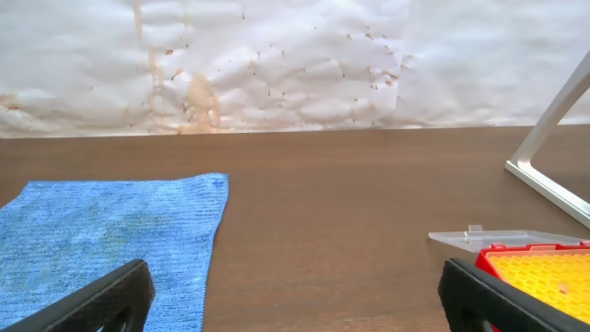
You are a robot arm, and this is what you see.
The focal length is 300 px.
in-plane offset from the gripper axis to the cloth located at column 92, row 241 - left by 24 cm, then down by 15 cm
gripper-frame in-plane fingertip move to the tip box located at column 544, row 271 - right by 19 cm, then down by 10 cm
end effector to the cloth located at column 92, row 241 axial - 18 cm
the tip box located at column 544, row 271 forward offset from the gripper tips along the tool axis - 11 cm
